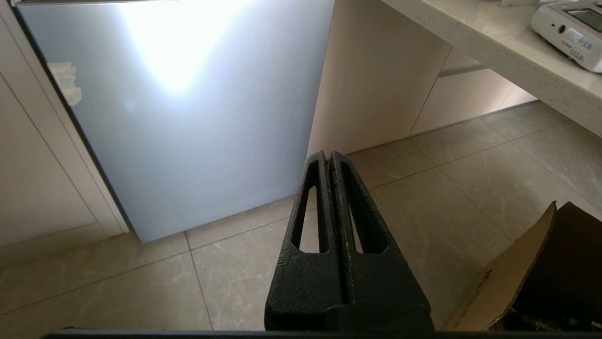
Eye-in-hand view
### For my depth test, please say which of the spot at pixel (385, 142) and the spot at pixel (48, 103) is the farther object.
the spot at pixel (385, 142)

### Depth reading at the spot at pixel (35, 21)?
approx. 20.6 inches

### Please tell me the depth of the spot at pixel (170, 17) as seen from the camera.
approx. 24.0 inches

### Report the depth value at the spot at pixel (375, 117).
approx. 50.8 inches

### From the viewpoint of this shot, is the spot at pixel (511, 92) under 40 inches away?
no

